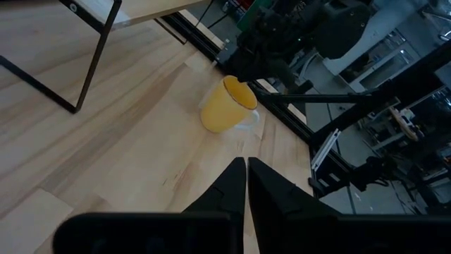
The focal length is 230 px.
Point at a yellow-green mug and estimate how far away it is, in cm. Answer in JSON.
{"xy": [230, 104], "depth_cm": 42.4}
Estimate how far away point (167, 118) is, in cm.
43.0
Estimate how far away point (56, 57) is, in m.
0.35
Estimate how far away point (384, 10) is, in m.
4.01
